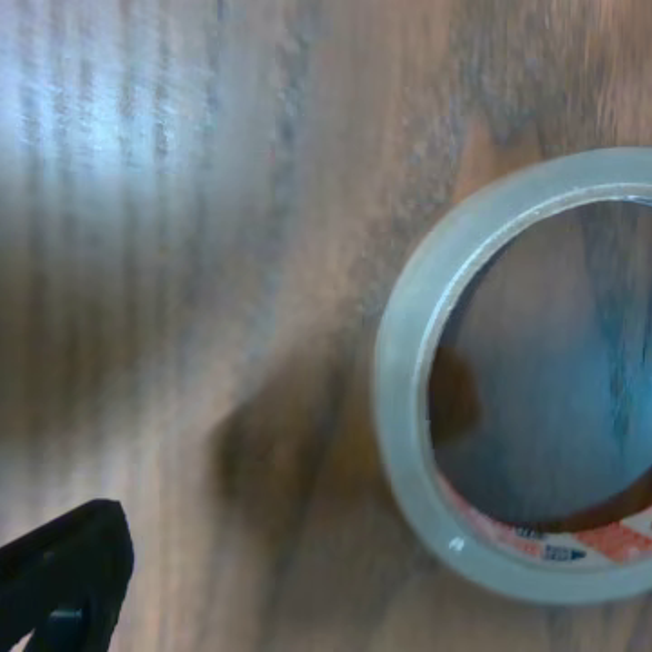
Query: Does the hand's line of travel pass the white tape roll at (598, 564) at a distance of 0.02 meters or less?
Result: No
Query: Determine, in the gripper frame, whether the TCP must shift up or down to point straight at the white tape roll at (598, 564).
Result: Down
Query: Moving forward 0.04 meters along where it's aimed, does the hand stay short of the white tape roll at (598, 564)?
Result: No
